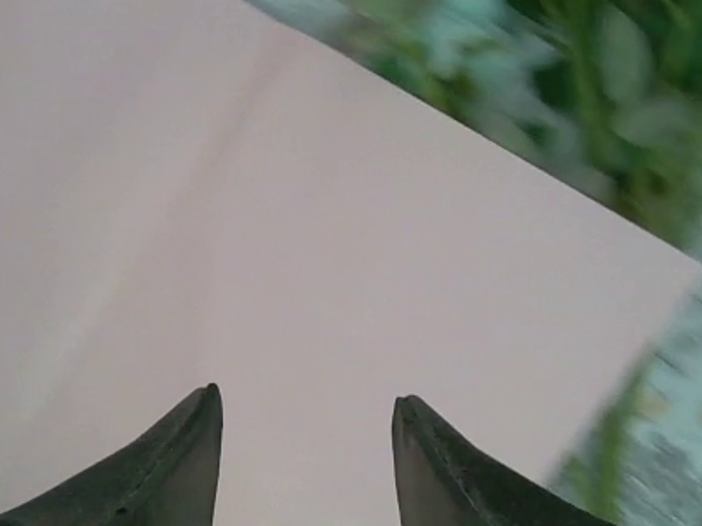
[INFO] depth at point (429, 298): 14.6 in
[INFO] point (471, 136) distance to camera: 14.8 in
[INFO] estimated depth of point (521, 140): 14.3 in
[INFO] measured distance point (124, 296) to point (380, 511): 7.8 in
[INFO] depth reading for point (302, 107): 15.8 in
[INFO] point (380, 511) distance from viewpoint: 14.2 in
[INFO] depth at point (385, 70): 14.4 in
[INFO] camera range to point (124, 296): 16.2 in
